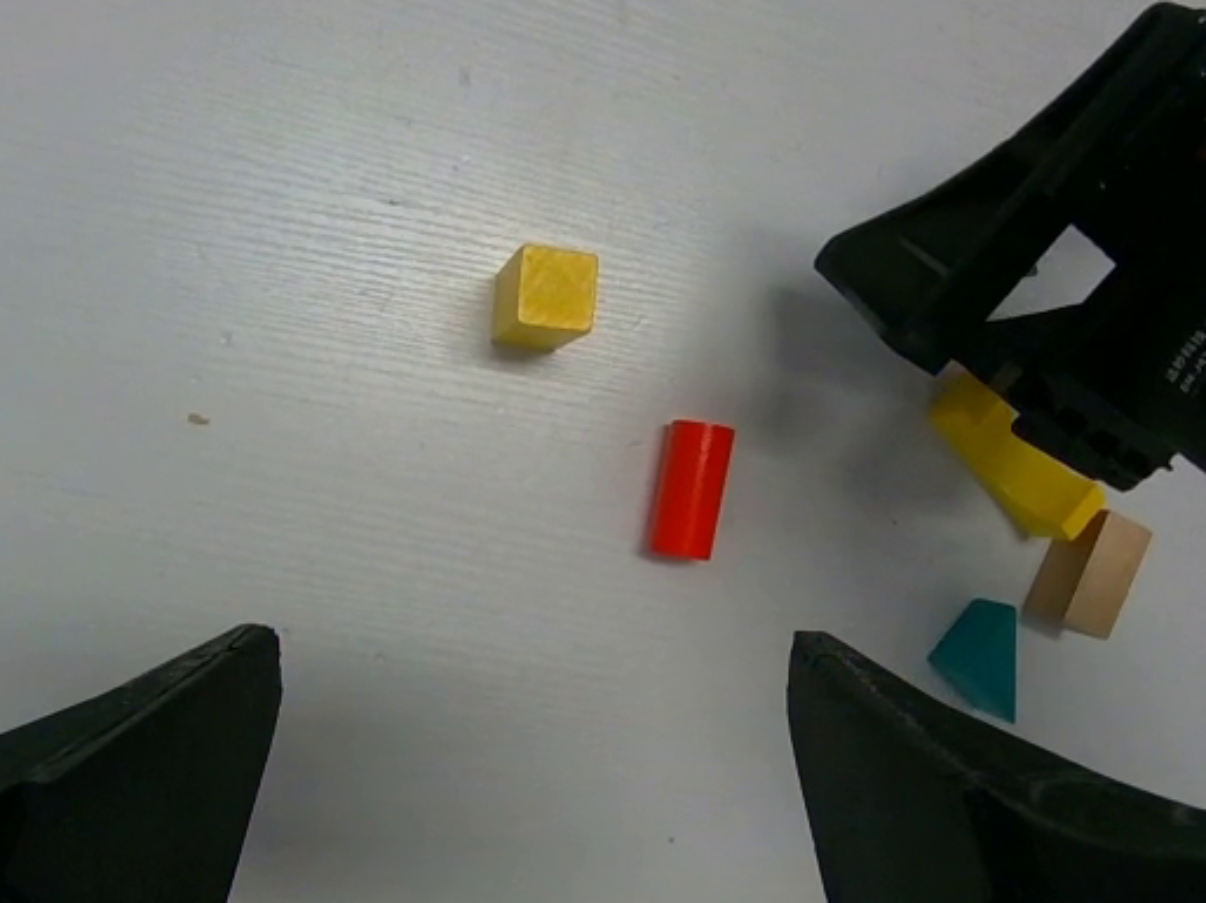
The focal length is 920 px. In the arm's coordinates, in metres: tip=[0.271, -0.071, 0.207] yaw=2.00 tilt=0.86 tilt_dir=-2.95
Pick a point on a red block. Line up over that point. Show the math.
Red block: at (698, 449)
Spot straight below the gripper: (408, 562)
Error right in the picture ≈ 0.103 m
Error up in the picture ≈ 0.042 m
Picture right, in the arm's axes = (cos(yaw), sin(yaw)) = (cos(2.00), sin(2.00)) = (-0.416, 0.909)
Picture up, in the arm's axes = (-sin(yaw), cos(yaw)) = (-0.909, -0.416)
Move = error right × picture right + error up × picture up = 0.103 × (-0.416, 0.909) + 0.042 × (-0.909, -0.416) = (-0.081, 0.076) m
Target = tip + move = (0.271, -0.071) + (-0.081, 0.076) = (0.190, 0.005) m
Distance to move = √((-0.081)² + 0.076²) = 0.111 m
Lined up before moving (within 0.02 m)? 0.111 ≥ 0.02, so no
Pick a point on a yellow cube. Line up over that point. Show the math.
Yellow cube: at (545, 284)
Spot straight below the gripper: (408, 562)
Error right in the picture ≈ 0.038 m
Error up in the picture ≈ 0.091 m
Picture right, in the arm's axes = (cos(yaw), sin(yaw)) = (cos(2.00), sin(2.00)) = (-0.416, 0.909)
Picture up, in the arm's axes = (-sin(yaw), cos(yaw)) = (-0.909, -0.416)
Move = error right × picture right + error up × picture up = 0.038 × (-0.416, 0.909) + 0.091 × (-0.909, -0.416) = (-0.099, -0.003) m
Target = tip + move = (0.271, -0.071) + (-0.099, -0.003) = (0.172, -0.074) m
Distance to move = √((-0.099)² + (-0.003)²) = 0.099 m
Lined up before moving (within 0.02 m)? 0.099 ≥ 0.02, so no
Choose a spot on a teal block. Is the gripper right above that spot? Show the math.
Teal block: at (972, 655)
Spot straight below the gripper: (408, 562)
Error right in the picture ≈ 0.226 m
Error up in the picture ≈ -0.040 m
Picture right, in the arm's axes = (cos(yaw), sin(yaw)) = (cos(2.00), sin(2.00)) = (-0.416, 0.909)
Picture up, in the arm's axes = (-sin(yaw), cos(yaw)) = (-0.909, -0.416)
Move = error right × picture right + error up × picture up = 0.226 × (-0.416, 0.909) + (-0.040) × (-0.909, -0.416) = (-0.058, 0.222) m
Target = tip + move = (0.271, -0.071) + (-0.058, 0.222) = (0.213, 0.151) m
Distance to move = √((-0.058)² + 0.222²) = 0.229 m
Lined up (within 0.02 m)? 0.229 ≥ 0.02, so no
